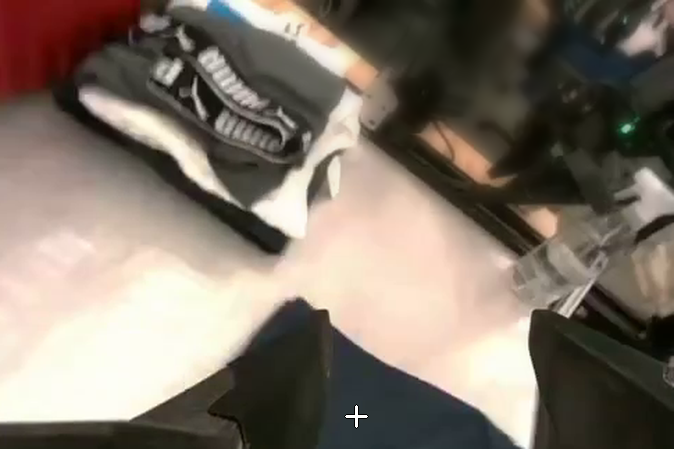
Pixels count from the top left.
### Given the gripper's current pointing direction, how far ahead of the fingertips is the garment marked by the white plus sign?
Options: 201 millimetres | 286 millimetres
286 millimetres

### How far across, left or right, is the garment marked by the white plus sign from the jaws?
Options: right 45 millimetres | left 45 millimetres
left 45 millimetres

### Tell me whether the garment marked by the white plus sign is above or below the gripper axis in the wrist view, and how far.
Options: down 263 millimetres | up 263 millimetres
down 263 millimetres

